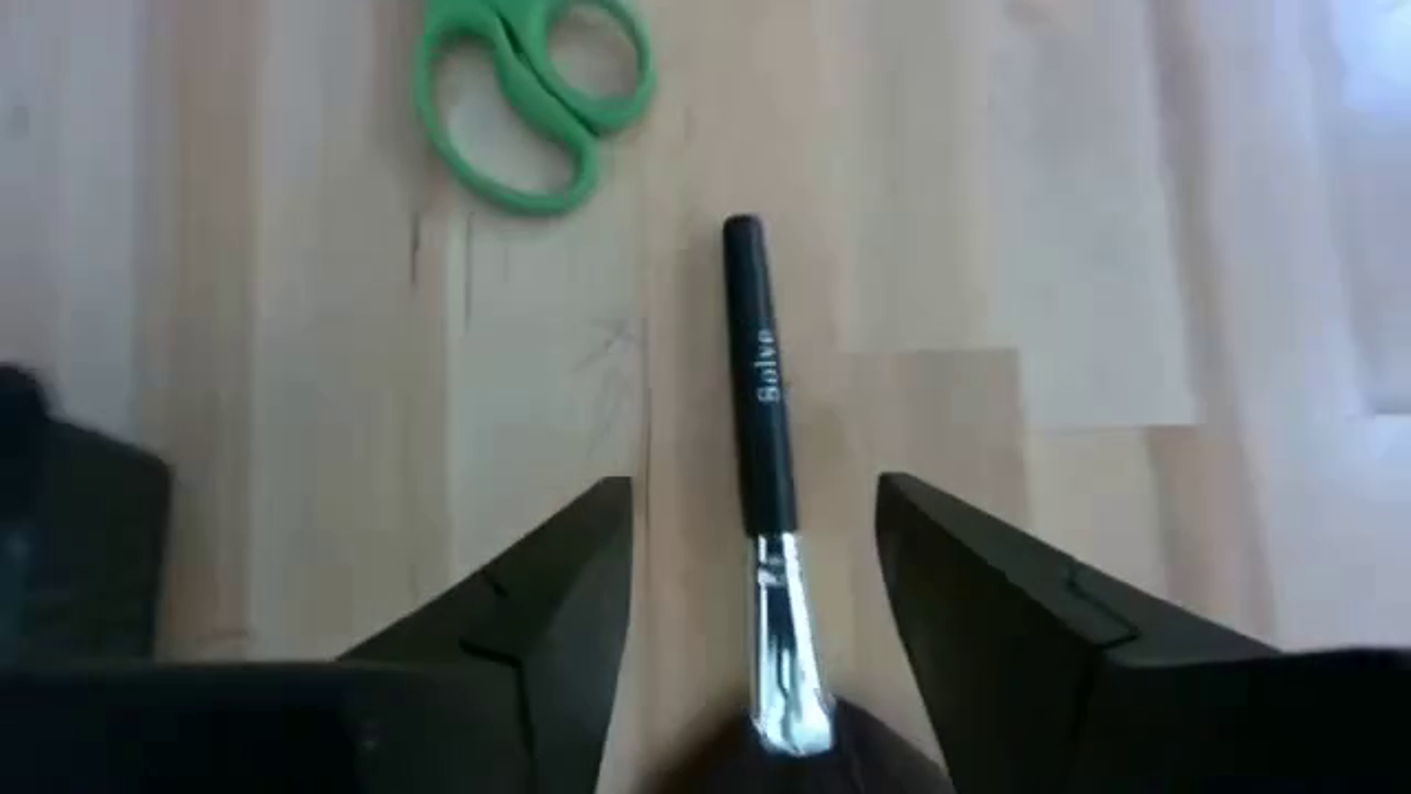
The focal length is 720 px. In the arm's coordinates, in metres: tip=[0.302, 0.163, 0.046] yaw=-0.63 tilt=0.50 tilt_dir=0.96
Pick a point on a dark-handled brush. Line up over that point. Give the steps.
Dark-handled brush: at (759, 442)
Going straight down, the gripper lands at: (753, 507)
Offset right in the picture ≈ 0.001 m
Offset up in the picture ≈ 0.014 m
Picture right, in the arm's axes = (cos(yaw), sin(yaw)) = (cos(-0.63), sin(-0.63)) = (0.808, -0.589)
Picture up, in the arm's axes = (-sin(yaw), cos(yaw)) = (0.589, 0.808)
Move = offset right × picture right + offset up × picture up = 0.001 × (0.808, -0.589) + 0.014 × (0.589, 0.808) = (0.009, 0.011) m
Goal = tip + move = (0.302, 0.163) + (0.009, 0.011) = (0.311, 0.174) m
Distance to move = √(0.009² + 0.011²) = 0.014 m
Lined up before moving (within 0.02 m)? 0.014 < 0.02, so yes
